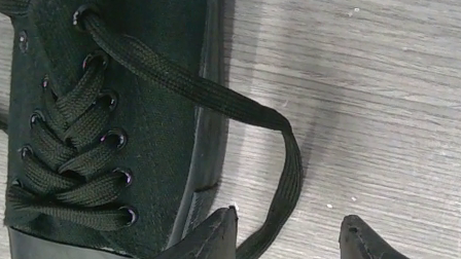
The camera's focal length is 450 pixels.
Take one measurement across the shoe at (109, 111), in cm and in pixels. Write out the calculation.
Actual size ≈ 10.3 cm
Edges: (10, 115), (264, 106)
Size in the image = sqrt((264 - 10)^2 + (115 - 106)^2) = 254 px
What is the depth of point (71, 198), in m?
0.172
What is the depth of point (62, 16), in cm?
13.0
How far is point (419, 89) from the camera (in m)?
0.188
